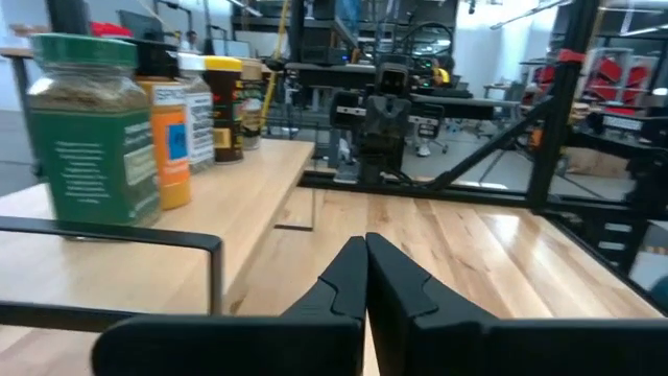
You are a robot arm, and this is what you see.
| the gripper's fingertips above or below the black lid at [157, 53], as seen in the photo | below |
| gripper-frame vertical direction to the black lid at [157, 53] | up |
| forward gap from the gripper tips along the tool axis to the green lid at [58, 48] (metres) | 0.07 |
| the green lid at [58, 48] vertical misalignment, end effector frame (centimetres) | 6 up |
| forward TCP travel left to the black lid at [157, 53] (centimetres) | 13 |
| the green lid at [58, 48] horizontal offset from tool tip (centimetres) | 14 to the left |
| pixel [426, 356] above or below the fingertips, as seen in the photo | below |
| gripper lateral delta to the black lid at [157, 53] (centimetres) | 12 to the left |
